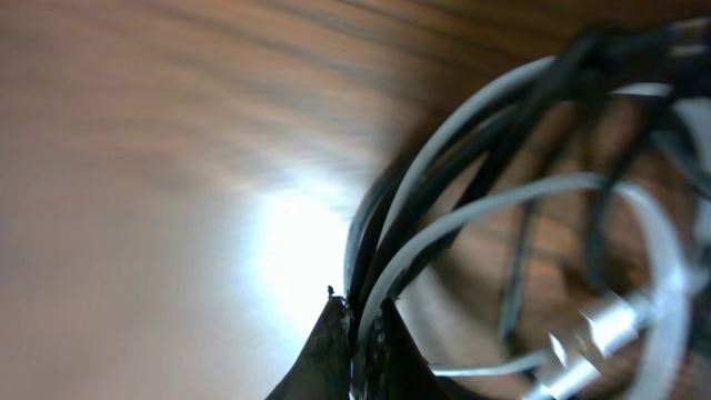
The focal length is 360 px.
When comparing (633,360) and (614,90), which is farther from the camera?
(633,360)

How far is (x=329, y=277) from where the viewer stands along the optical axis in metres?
0.15

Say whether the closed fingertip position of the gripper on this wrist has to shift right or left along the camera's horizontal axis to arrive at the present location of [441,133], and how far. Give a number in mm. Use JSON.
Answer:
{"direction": "right", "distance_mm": 29}

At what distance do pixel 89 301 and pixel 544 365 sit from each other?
0.684 feet

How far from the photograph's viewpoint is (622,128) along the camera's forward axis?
110 mm

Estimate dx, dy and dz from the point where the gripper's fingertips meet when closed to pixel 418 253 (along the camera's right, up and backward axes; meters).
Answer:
(0.025, 0.014, -0.039)

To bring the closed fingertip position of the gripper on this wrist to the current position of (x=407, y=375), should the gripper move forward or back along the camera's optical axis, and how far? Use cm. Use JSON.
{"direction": "back", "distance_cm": 3.7}

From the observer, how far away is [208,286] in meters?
0.16

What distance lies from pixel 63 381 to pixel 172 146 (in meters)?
0.17

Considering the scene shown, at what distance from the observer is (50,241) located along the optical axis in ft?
0.54

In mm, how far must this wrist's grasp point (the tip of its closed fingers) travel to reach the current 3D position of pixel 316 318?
64

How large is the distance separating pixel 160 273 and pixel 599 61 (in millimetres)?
182

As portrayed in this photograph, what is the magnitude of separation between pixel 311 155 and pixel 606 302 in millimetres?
120

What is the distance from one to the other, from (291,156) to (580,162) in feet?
0.32

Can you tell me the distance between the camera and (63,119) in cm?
13.9

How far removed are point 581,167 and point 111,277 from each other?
0.648 ft

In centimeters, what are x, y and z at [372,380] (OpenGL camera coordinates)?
(0.4, -3.1, -6.1)

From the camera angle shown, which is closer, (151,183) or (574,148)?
(574,148)

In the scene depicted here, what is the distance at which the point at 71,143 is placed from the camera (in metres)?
0.14

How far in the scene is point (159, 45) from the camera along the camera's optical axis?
123mm

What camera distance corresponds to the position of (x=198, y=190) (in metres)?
0.14

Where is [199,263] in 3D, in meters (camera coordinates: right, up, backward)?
(-0.066, -0.028, -0.154)

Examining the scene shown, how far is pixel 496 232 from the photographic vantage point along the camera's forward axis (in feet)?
0.42

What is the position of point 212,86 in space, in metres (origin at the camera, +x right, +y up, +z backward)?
(-0.049, 0.039, -0.125)
